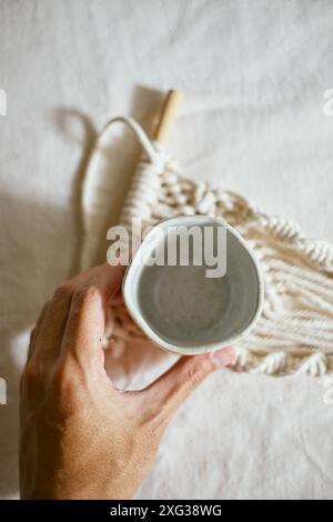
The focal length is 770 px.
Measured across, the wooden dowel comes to 1.0 centimeters.
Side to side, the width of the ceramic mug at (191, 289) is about 8.2 centimeters.
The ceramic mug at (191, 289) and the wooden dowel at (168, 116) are 11.9 centimeters apart.
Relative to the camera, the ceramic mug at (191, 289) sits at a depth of 46.4 centimeters.
